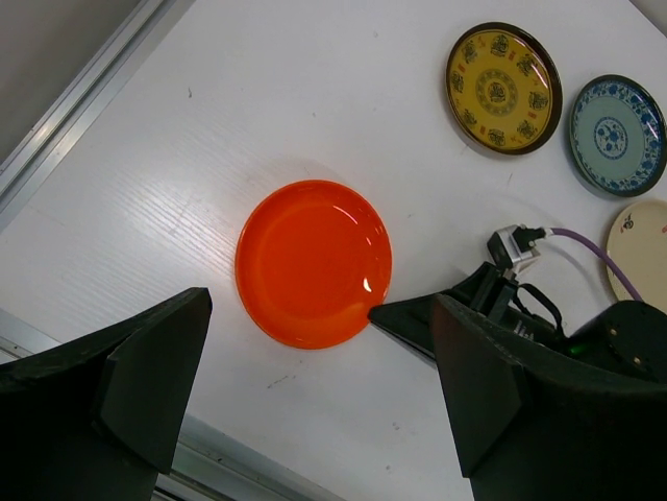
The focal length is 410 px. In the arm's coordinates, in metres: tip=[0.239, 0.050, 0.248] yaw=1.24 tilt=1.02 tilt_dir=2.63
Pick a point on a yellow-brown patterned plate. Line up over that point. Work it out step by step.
Yellow-brown patterned plate: pixel (503, 82)
Where the gripper would land: (255, 299)
Offset right in the image ≈ 0.272 m
Offset up in the image ≈ 0.246 m
Image right, in the arm's axes = (cos(yaw), sin(yaw)) = (cos(1.24), sin(1.24)) = (0.325, 0.946)
Image up, in the arm's axes = (-sin(yaw), cos(yaw)) = (-0.946, 0.325)
Move = offset right × image right + offset up × image up = 0.272 × (0.325, 0.946) + 0.246 × (-0.946, 0.325) = (-0.144, 0.337) m
Target = tip + move = (0.239, 0.050) + (-0.144, 0.337) = (0.095, 0.387) m
Distance to move = √((-0.144)² + 0.337²) = 0.366 m
Lined up to begin with (within 0.02 m)? 0.366 ≥ 0.02, so no
